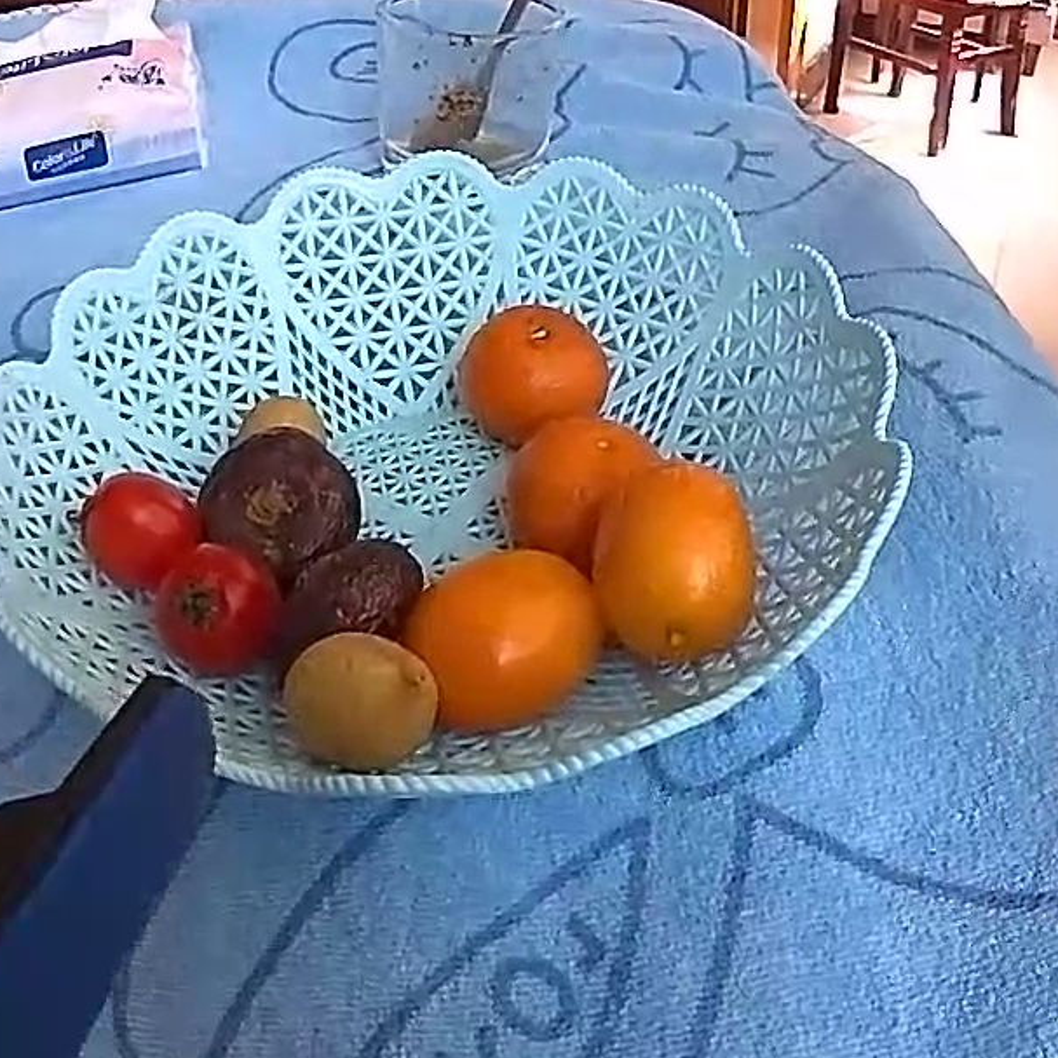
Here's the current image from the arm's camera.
Between the orange seen at x=677, y=563 and the tissue pack, the tinier object in reality is the orange.
Relative to the orange seen at x=677, y=563, the tissue pack is on the left in the image.
The depth of the pale-blue lattice basket seen at x=358, y=288 relative to the orange seen at x=677, y=563, from the camera's perspective: farther.
To place the orange seen at x=677, y=563 at the pale-blue lattice basket seen at x=358, y=288, the robot would have to move it horizontally to the left in the image.
toward the dark fruit seen at x=366, y=586, the camera-relative depth direction for the tissue pack: closer
